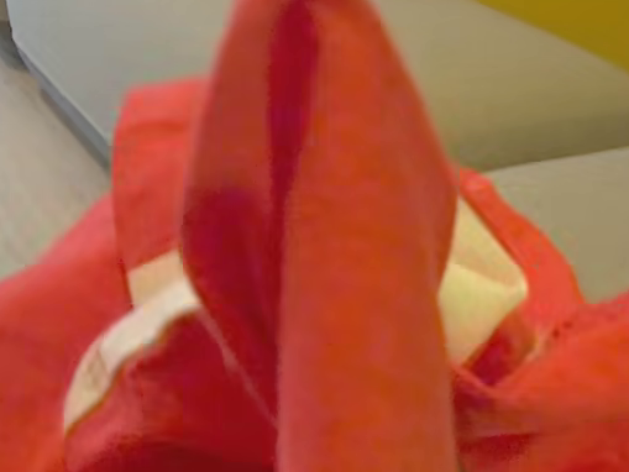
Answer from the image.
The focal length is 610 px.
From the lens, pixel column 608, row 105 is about 666 mm away.
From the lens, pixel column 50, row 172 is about 1127 mm away.
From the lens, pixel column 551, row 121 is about 628 mm away.
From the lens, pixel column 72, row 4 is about 1016 mm away.
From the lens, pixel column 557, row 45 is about 765 mm away.
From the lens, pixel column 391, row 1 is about 822 mm away.
